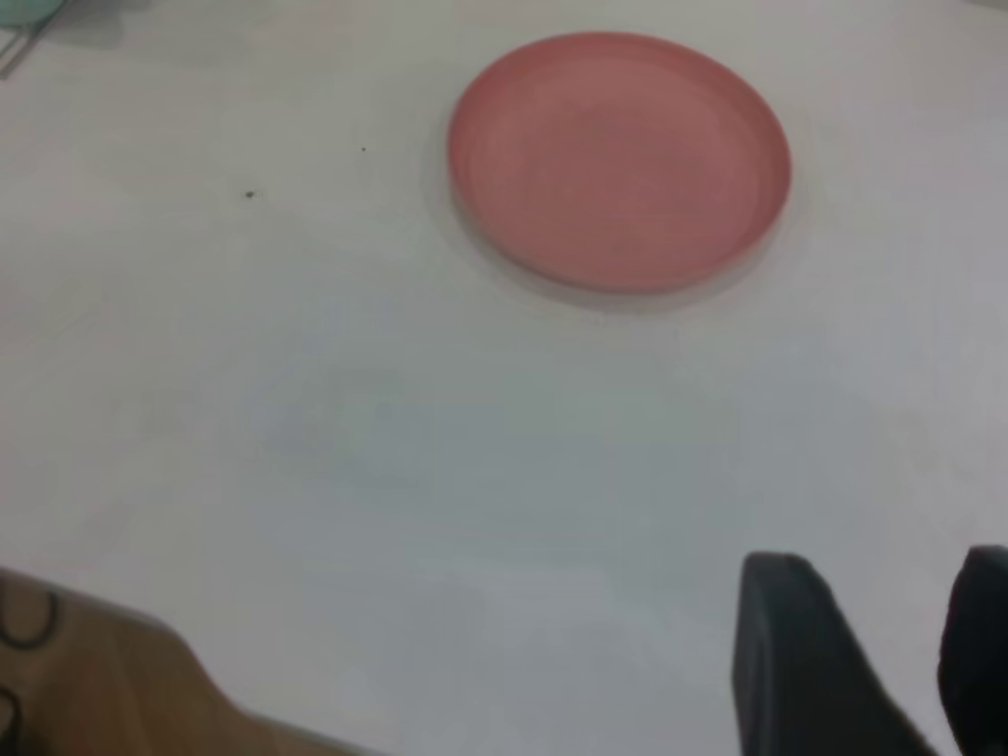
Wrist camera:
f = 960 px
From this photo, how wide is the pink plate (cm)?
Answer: 20.3 centimetres
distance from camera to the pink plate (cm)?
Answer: 58.5 centimetres
